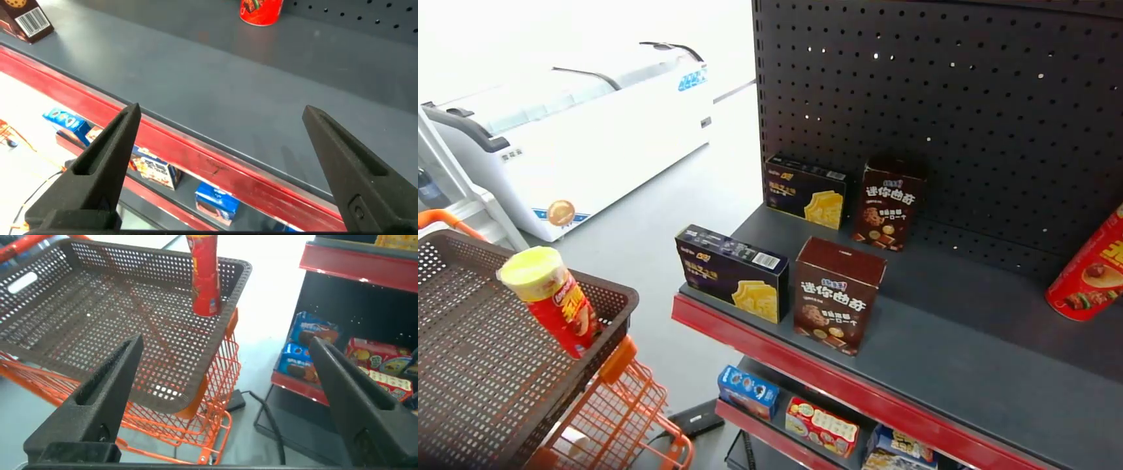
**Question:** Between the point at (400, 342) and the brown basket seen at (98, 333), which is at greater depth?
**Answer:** the point at (400, 342)

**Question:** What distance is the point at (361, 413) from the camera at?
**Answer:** approximately 84 millimetres

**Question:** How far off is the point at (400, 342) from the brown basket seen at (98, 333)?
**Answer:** approximately 758 millimetres

